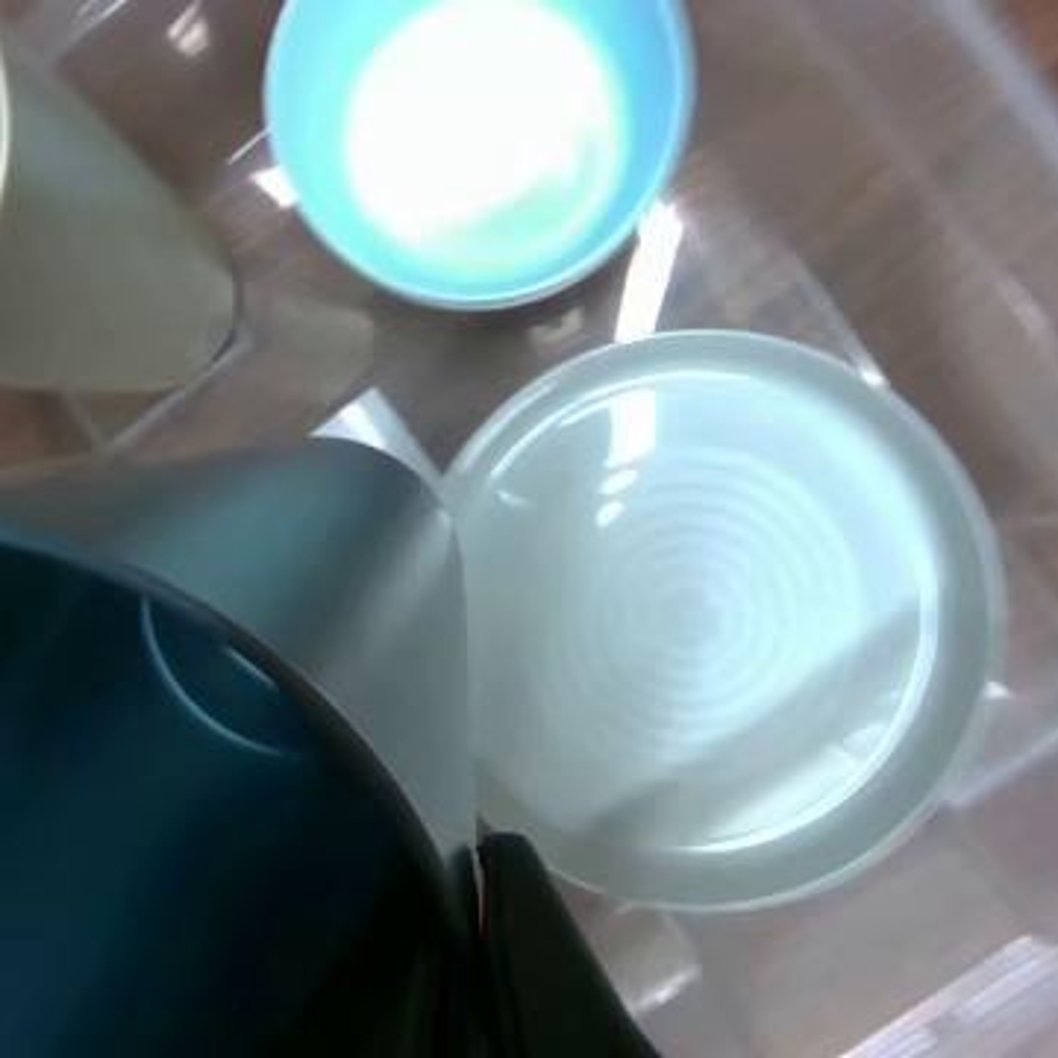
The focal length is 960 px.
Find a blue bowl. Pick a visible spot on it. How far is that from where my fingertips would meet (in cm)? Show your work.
Where the fingertips would meet: at (460, 869), depth ≈ 9.5 cm
Blue bowl: at (477, 119), depth ≈ 29.8 cm
Forward = object depth - fingertip depth = 29.8 - 9.5 = 20.3 cm
Right of the fingertips ≈ 0.3 cm
Down from the fingertips ≈ -16.3 cm
Total distance = sqrt(forward^2 + right^2 + down^2) = sqrt(20.3^2 + 0.3^2 + (-16.3)^2) = 26.0 cm
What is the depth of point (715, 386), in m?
0.310
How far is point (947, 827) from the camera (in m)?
0.338
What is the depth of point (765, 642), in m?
0.324
